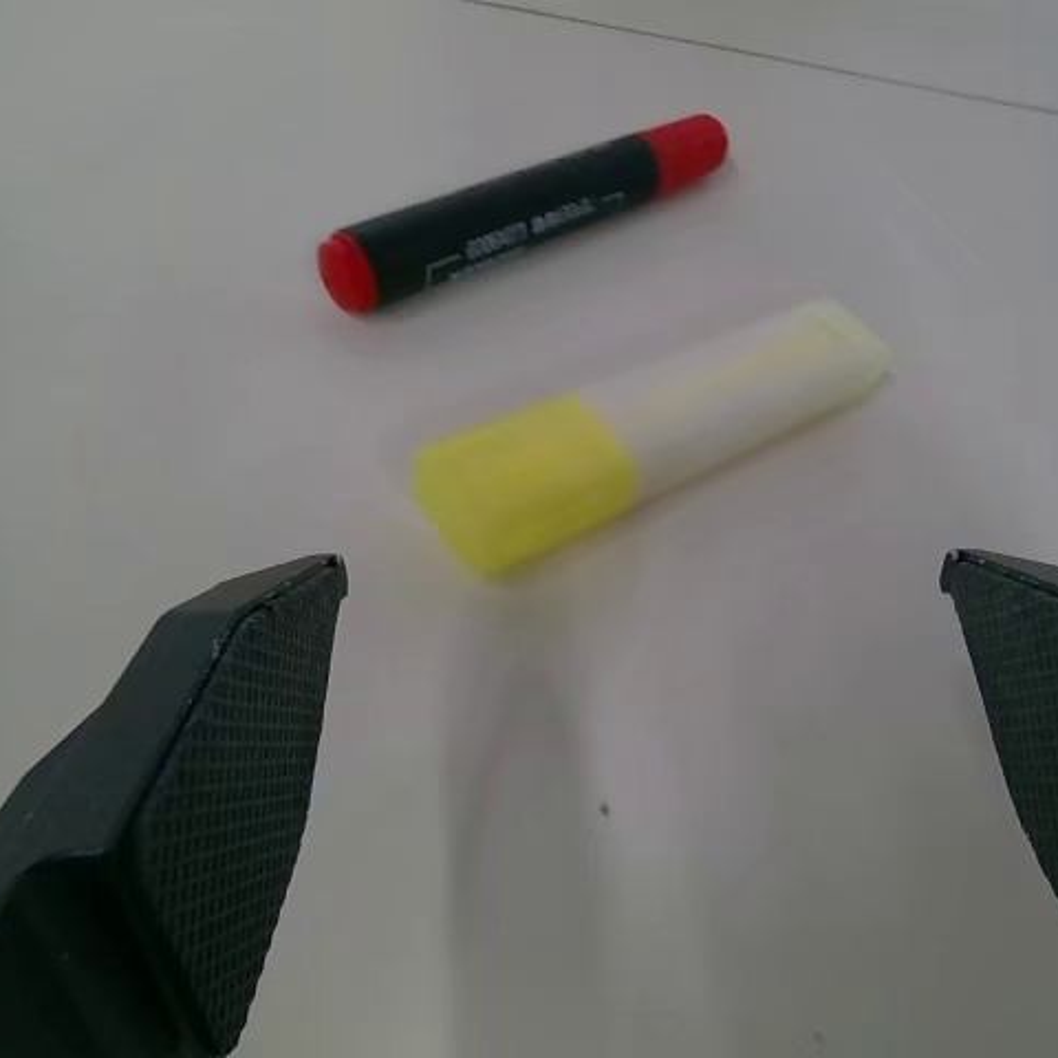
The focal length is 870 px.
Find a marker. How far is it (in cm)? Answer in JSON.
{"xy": [525, 210], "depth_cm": 20.4}
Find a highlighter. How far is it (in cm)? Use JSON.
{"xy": [646, 430], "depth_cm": 16.6}
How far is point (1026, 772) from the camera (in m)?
0.086
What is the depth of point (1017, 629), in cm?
8.8
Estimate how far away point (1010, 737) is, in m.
0.089
